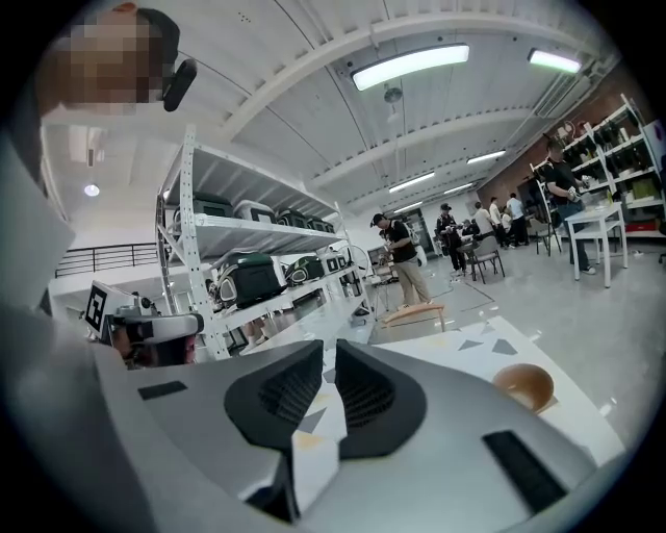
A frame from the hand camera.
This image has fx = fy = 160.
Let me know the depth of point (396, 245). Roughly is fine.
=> 2.3m
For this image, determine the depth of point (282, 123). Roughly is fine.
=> 1.5m
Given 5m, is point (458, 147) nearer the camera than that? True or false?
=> true
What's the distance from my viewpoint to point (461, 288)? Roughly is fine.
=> 2.4m
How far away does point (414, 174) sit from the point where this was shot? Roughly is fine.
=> 3.9m
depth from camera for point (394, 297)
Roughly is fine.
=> 3.3m
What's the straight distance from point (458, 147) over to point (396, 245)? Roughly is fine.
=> 3.2m
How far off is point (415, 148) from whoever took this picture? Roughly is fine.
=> 2.6m
